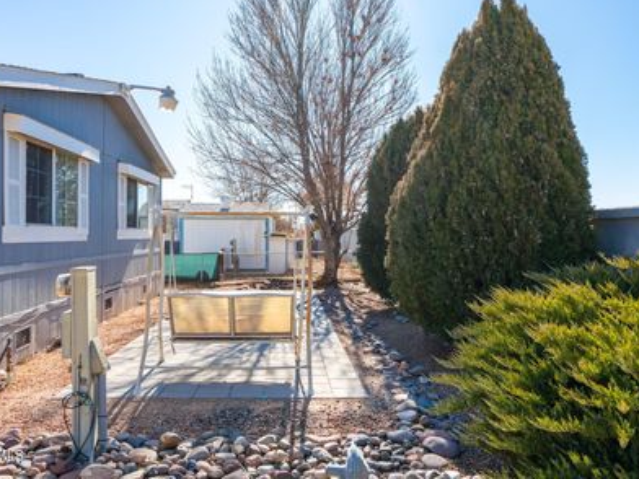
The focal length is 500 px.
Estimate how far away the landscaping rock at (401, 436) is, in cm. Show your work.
Edge pixels: (386, 436), (416, 436)
Actual span ~ 19.9 cm
Apparent span = 416 - 386 = 30 px
Depth = focal length * actual span / apparent span = 500 * 19.9 / 30 = 331.7 cm
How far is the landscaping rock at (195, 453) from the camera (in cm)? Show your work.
Edge pixels: (184, 457), (209, 452)
Actual span ~ 15.7 cm
Apparent span = sqrt((209 - 184)**2 + (457 - 452)**2) = 25 px
Depth = focal length * actual span / apparent span = 500 * 15.7 / 25 = 314.0 cm
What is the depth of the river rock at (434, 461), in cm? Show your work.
Edge pixels: (420, 460), (448, 463)
Actual span ~ 16.6 cm
Apparent span = sqrt((448 - 420)**2 + (463 - 460)**2) = 28 px
Depth = focal length * actual span / apparent span = 500 * 16.6 / 28 = 296.4 cm
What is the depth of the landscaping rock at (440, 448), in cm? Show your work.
Edge pixels: (423, 439), (458, 453)
Actual span ~ 23.7 cm
Apparent span = sqrt((458 - 423)**2 + (453 - 439)**2) = 38 px
Depth = focal length * actual span / apparent span = 500 * 23.7 / 38 = 311.8 cm
